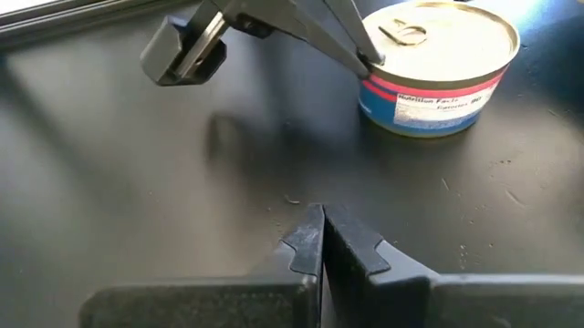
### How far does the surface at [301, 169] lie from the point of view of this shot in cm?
about 16.9 cm

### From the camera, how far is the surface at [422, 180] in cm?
about 15.4 cm

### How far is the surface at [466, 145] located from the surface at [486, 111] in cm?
about 3.3 cm

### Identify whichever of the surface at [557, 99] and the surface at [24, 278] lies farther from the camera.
the surface at [557, 99]

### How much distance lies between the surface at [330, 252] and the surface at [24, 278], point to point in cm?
about 16.1 cm

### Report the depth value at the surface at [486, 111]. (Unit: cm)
about 17.9 cm

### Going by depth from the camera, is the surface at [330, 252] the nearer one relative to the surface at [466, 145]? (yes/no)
yes

